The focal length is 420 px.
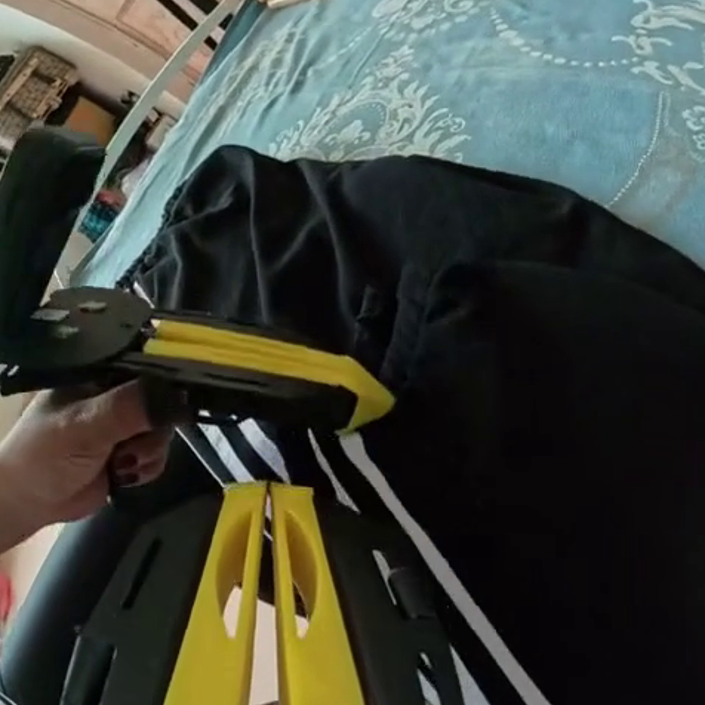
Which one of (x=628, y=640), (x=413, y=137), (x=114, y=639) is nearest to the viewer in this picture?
(x=114, y=639)

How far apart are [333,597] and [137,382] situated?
11.2cm

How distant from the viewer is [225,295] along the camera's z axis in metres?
0.32

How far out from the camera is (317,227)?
0.29 metres

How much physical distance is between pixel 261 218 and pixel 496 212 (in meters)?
0.18

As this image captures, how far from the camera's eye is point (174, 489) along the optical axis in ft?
0.93

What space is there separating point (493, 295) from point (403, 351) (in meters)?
0.05

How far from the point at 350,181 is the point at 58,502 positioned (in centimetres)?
25.3

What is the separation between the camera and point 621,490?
5.48 inches

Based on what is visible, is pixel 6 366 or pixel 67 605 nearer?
pixel 6 366

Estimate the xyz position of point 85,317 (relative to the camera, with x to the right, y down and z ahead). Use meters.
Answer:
(-0.111, -0.022, 0.158)

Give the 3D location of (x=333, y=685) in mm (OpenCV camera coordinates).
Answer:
(-1, 54, 54)

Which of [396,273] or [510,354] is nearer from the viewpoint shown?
[510,354]

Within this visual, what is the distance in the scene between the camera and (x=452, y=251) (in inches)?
8.75

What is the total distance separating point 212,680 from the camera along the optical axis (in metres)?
0.05

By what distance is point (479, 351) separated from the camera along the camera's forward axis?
0.622 ft

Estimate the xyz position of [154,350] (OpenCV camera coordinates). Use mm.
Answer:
(-75, -4, 152)

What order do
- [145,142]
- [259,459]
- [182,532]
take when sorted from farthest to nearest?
[145,142] > [259,459] > [182,532]

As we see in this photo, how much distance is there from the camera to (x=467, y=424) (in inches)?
7.07

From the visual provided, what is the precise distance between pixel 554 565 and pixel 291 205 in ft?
0.93

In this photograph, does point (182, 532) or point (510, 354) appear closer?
point (182, 532)

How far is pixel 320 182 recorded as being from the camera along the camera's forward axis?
293mm

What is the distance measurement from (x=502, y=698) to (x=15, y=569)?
2992 mm
